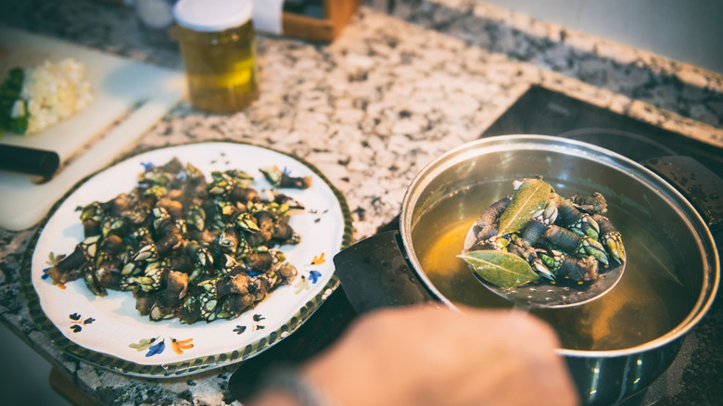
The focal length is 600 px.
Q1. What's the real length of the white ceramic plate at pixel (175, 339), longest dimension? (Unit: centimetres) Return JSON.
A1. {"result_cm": 27.7}

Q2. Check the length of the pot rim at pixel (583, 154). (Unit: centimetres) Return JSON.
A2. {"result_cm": 25.6}

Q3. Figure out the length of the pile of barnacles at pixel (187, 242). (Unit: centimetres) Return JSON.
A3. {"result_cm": 22.1}

